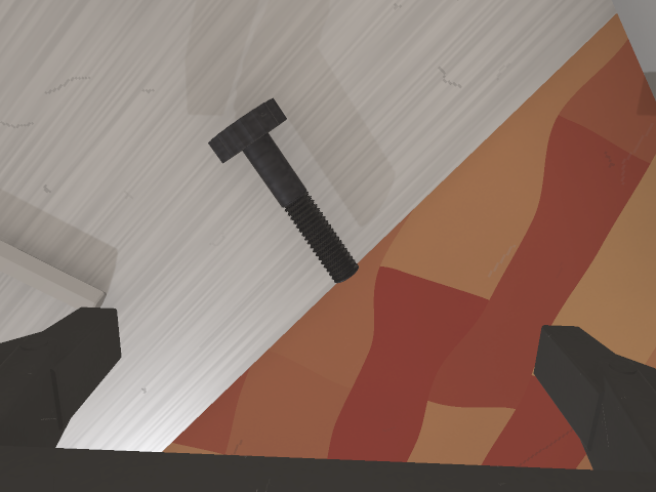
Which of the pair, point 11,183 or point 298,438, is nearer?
point 11,183

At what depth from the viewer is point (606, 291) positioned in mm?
143

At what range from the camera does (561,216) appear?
137 millimetres

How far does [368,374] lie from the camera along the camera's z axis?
153 millimetres

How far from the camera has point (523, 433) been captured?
0.518 feet

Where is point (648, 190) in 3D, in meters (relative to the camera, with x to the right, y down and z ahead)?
(0.087, -0.015, 0.135)

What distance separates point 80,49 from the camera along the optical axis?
125 millimetres

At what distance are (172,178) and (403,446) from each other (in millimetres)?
109

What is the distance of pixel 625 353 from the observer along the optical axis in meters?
0.149

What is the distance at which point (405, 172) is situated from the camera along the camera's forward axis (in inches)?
5.22

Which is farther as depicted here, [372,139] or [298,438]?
[298,438]

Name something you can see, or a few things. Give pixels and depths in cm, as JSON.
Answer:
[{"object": "hex key", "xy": [48, 278], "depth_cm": 13.6}, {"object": "bolt", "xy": [284, 183], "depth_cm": 12.0}]

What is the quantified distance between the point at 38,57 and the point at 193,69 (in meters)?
0.039

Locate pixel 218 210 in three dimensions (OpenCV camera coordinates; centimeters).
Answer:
(-3.0, -1.0, 13.6)

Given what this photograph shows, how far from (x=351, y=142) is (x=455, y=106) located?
0.093ft

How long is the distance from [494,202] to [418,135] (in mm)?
28

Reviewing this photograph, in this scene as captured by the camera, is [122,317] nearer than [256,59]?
No

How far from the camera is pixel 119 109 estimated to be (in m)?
0.129
